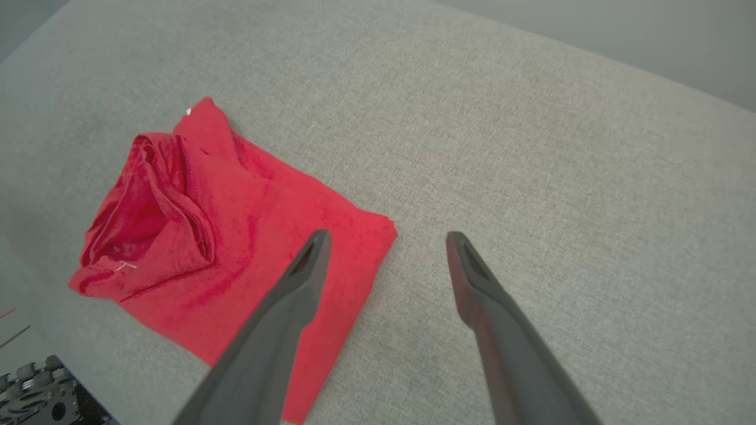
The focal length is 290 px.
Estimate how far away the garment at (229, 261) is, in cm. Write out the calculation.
Real size: about 15.5 cm
Endpoints: (179, 344), (289, 166)
Apparent size = sqrt((289 - 179)^2 + (344 - 166)^2) = 209 px
Distance from the camera = focal length * real size / apparent size = 290 * 15.5 / 209 = 21.5 cm
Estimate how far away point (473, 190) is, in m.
0.225
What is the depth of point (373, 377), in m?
0.191
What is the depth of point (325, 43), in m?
0.296
